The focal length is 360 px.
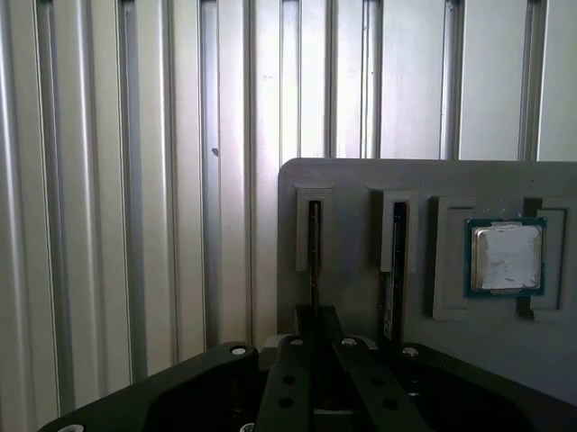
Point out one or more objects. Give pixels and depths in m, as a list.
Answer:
- grey parts tray (361, 180): 0.167 m
- ram (314, 252): 0.168 m
- processor chip (506, 256): 0.160 m

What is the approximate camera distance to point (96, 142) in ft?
0.581

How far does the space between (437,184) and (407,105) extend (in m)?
0.041

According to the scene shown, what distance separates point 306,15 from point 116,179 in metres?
0.124

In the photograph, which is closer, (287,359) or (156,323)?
(287,359)

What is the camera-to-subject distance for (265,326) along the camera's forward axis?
184 mm

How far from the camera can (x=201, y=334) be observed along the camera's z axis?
0.609 ft

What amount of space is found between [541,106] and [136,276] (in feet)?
0.722

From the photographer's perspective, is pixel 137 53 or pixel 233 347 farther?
pixel 137 53

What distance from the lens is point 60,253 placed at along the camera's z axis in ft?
0.599

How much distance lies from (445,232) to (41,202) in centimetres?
20.0

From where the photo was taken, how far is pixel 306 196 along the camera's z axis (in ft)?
0.524

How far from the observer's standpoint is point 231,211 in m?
0.179

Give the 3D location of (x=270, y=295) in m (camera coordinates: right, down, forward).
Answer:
(-0.010, 0.039, 0.182)

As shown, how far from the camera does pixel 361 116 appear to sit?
174 millimetres

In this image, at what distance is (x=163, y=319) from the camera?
18.5 cm

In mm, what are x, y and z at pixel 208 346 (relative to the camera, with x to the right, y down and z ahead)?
(-42, 66, 187)

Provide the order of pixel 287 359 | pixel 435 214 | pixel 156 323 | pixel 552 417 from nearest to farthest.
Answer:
pixel 552 417 < pixel 287 359 < pixel 435 214 < pixel 156 323
